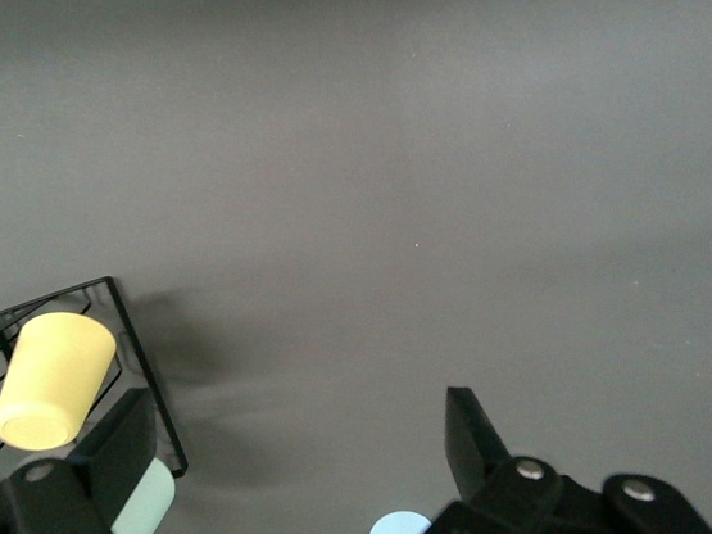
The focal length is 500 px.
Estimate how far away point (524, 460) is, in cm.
10.8
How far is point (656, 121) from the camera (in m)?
0.45
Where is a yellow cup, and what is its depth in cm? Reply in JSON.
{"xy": [64, 349], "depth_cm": 38.8}
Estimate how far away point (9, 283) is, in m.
0.49
